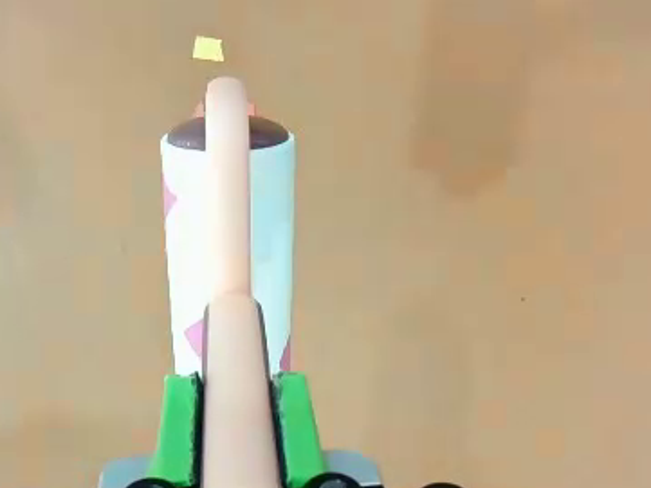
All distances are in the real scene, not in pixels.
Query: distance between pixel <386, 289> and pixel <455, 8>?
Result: 16.7 centimeters
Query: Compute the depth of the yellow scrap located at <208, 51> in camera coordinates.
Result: 40.2 centimeters
